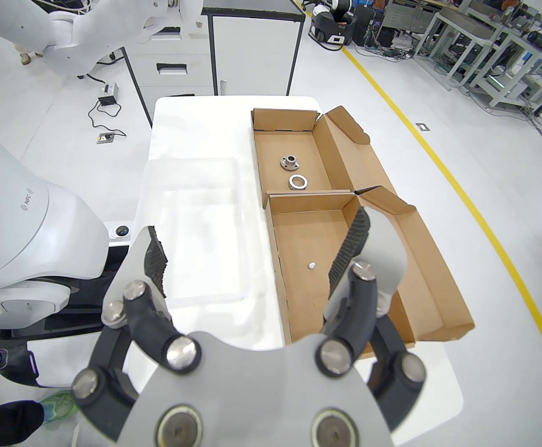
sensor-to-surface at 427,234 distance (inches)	21.1
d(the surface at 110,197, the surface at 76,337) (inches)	37.8
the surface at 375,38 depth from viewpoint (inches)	119.5
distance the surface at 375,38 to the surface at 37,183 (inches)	175.3
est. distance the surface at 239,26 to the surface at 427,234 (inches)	39.5
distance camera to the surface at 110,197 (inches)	51.8
